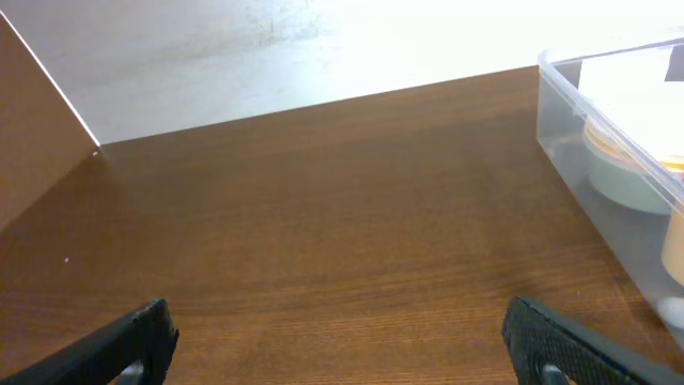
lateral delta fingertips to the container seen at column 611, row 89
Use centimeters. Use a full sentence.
The lateral move that lines the hand up with the container seen at column 611, row 89 is 28.5 centimeters right.
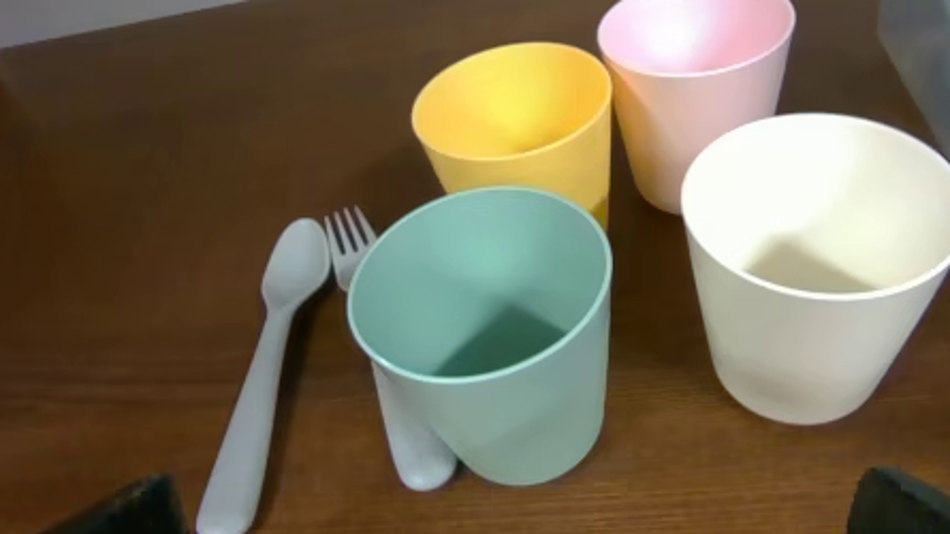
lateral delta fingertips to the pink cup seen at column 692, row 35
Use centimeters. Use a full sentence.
The lateral move that lines the hand up with the pink cup seen at column 692, row 35 is 7.4 centimeters right.
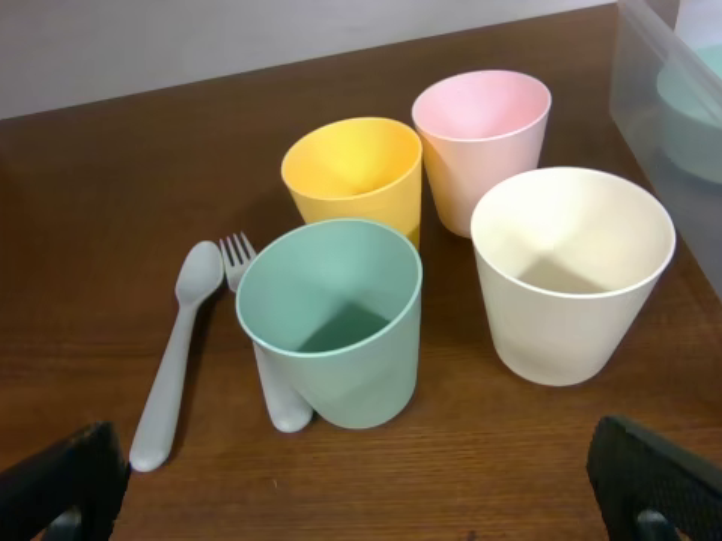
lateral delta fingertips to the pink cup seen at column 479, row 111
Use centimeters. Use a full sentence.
The lateral move that lines the hand up with the pink cup seen at column 479, row 111 is 7.4 centimeters right.
